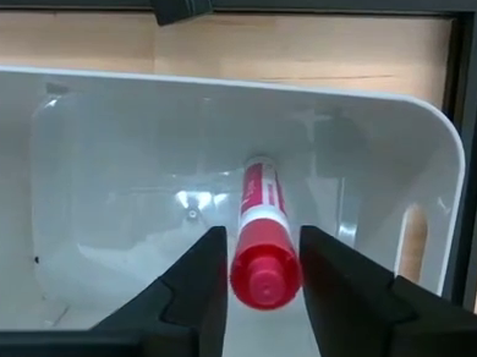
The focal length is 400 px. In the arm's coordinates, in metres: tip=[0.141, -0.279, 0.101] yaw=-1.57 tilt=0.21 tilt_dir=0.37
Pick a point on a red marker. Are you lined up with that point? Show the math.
Red marker: pixel (264, 268)
Going straight down, the gripper lands at: (273, 247)
Offset right in the picture ≈ -0.002 m
Offset up in the picture ≈ -0.001 m
Picture right, in the arm's axes = (cos(yaw), sin(yaw)) = (cos(-1.57), sin(-1.57)) = (0.001, -1.000)
Picture up, in the arm's axes = (-sin(yaw), cos(yaw)) = (1.000, 0.001)
Move = offset right × picture right + offset up × picture up = -0.002 × (0.001, -1.000) + (-0.001) × (1.000, 0.001) = (-0.001, 0.002) m
Goal = tip + move = (0.141, -0.279) + (-0.001, 0.002) = (0.140, -0.277) m
Length of the move = √((-0.001)² + 0.002²) = 0.002 m
Lined up (within 0.02 m)? 0.002 < 0.02, so yes
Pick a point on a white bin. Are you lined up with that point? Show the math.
White bin: pixel (96, 157)
Going straight down, the gripper lands at: (273, 247)
Offset right in the picture ≈ -0.093 m
Offset up in the picture ≈ 0.012 m
Picture right, in the arm's axes = (cos(yaw), sin(yaw)) = (cos(-1.57), sin(-1.57)) = (0.001, -1.000)
Picture up, in the arm's axes = (-sin(yaw), cos(yaw)) = (1.000, 0.001)
Move = offset right × picture right + offset up × picture up = -0.093 × (0.001, -1.000) + 0.012 × (1.000, 0.001) = (0.012, 0.093) m
Goal = tip + move = (0.141, -0.279) + (0.012, 0.093) = (0.153, -0.186) m
Length of the move = √(0.012² + 0.093²) = 0.094 m
Lined up (within 0.02 m)? 0.094 ≥ 0.02, so no
